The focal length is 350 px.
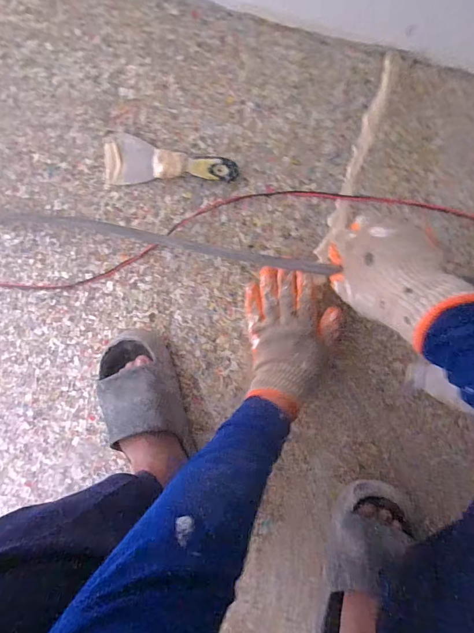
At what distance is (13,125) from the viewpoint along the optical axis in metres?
0.527

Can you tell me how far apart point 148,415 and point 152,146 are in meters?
0.372

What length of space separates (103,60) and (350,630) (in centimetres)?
82.5

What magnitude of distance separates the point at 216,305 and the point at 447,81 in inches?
16.32

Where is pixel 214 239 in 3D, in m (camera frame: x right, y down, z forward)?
(-0.032, -0.111, 0.509)

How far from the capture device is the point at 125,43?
19.37 inches

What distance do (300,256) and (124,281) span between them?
0.265 meters

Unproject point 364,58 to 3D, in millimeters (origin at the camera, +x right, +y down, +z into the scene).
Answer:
(166, -335, 458)

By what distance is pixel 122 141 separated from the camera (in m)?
0.482

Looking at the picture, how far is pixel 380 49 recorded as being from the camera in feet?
1.474

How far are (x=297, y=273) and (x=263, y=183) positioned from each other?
141 mm

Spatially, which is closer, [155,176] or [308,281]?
[308,281]

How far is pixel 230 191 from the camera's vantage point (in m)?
0.498

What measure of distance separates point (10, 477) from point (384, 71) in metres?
0.832

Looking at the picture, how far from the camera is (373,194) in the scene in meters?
0.472

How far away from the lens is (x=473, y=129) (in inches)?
17.55

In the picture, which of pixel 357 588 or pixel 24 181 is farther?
pixel 24 181

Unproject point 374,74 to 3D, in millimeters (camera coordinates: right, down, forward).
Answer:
(179, -314, 457)

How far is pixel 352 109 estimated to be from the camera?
1.524ft

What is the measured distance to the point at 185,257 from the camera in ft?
1.694
